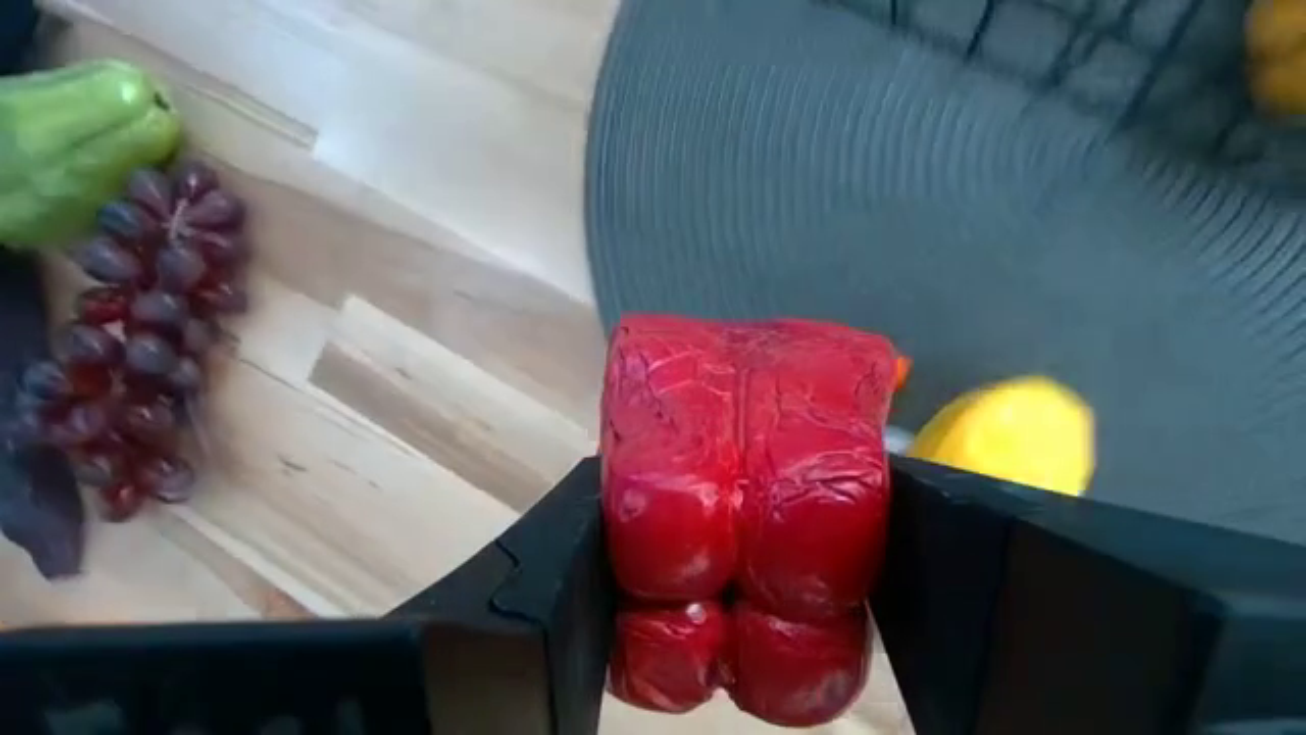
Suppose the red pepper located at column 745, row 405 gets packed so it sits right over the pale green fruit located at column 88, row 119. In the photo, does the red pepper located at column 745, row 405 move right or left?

left

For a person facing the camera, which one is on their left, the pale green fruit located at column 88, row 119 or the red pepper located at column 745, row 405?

the red pepper

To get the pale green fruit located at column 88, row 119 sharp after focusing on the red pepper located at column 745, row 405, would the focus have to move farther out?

yes

